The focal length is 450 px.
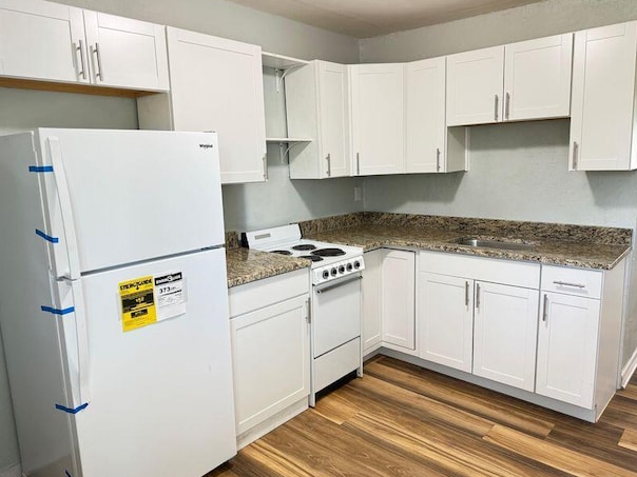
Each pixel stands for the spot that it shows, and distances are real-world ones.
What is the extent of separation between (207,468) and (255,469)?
0.85 ft

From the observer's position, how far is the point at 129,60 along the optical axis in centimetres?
213

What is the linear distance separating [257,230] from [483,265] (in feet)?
5.07

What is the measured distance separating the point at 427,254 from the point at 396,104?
117 cm

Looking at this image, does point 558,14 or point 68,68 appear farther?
point 558,14

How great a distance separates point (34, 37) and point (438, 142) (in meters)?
2.49

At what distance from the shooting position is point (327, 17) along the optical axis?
10.9 ft

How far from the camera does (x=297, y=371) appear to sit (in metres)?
2.71

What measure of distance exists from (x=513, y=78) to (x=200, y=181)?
211 cm

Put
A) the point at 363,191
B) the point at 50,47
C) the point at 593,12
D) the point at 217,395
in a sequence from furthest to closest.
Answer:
the point at 363,191, the point at 593,12, the point at 217,395, the point at 50,47

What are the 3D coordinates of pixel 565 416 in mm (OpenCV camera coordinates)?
(1474, 1062, 2708)

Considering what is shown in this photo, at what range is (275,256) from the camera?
2.79m

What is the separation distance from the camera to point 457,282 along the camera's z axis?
301 cm

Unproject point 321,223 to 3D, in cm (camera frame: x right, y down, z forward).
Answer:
(2, -12, 375)

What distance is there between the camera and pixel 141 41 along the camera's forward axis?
7.13 feet

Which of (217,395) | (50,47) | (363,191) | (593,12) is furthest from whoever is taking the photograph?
(363,191)

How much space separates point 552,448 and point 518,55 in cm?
231

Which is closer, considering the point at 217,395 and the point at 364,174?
the point at 217,395

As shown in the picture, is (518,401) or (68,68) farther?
(518,401)

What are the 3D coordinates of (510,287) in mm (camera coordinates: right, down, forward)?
(1173, 302, 2767)

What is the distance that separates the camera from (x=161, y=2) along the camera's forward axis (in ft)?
8.54

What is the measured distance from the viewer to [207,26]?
2.82m

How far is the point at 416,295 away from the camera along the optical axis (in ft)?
10.6
